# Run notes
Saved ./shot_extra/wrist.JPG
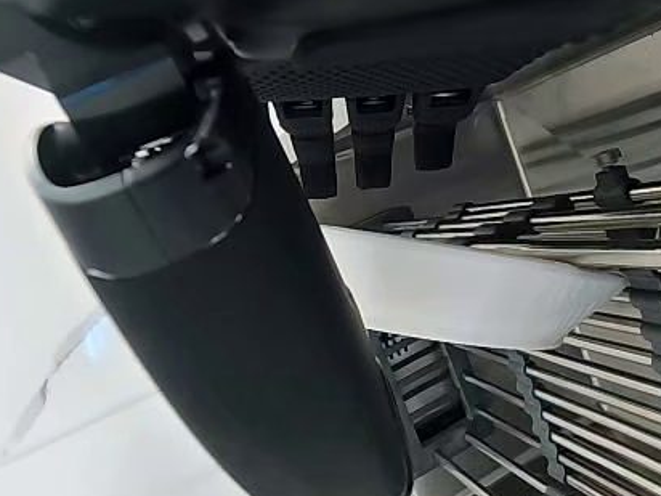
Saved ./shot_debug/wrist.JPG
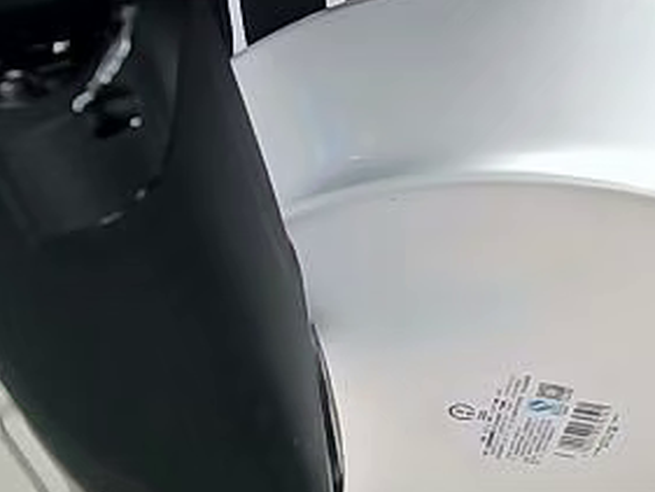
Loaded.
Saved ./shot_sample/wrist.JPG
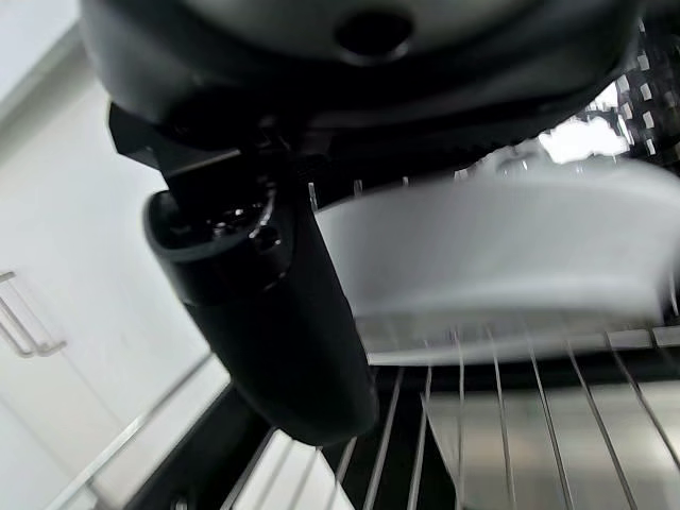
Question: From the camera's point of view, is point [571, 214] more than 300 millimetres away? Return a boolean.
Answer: False

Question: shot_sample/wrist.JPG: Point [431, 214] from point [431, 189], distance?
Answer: 13 millimetres.

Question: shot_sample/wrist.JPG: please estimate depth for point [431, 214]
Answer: 163 millimetres.

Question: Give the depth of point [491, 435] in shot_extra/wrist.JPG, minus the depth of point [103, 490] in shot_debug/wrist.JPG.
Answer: 271 millimetres.

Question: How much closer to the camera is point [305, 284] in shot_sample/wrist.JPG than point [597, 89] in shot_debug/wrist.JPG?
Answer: 48 millimetres.

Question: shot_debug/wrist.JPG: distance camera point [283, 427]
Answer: 96 millimetres.

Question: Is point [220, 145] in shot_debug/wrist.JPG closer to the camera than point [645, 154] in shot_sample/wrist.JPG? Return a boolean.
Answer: True

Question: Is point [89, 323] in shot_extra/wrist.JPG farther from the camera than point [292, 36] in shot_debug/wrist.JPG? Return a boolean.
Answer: True

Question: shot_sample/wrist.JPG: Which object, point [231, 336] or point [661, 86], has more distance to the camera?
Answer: Point [661, 86].

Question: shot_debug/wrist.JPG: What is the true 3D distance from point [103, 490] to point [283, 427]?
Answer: 24 millimetres.

